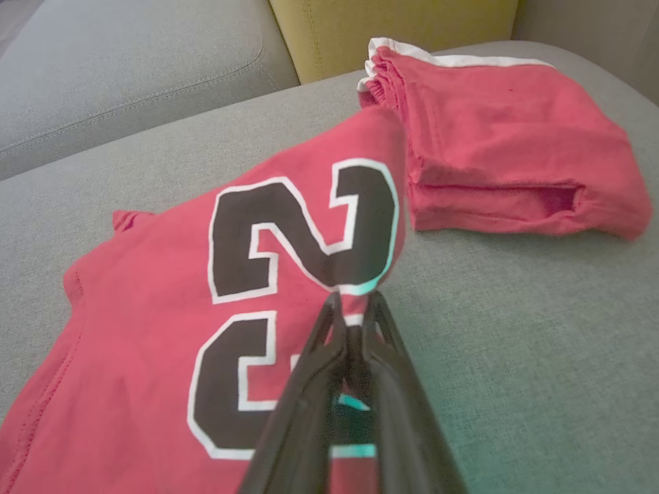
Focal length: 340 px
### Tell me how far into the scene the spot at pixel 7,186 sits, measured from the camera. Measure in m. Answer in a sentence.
The range from the camera to the spot at pixel 7,186 is 0.351 m.

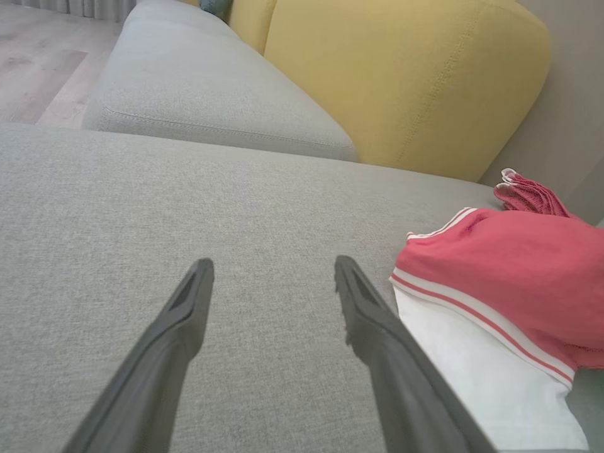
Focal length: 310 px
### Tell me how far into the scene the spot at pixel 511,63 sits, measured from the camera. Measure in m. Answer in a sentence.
The range from the camera to the spot at pixel 511,63 is 0.623 m.

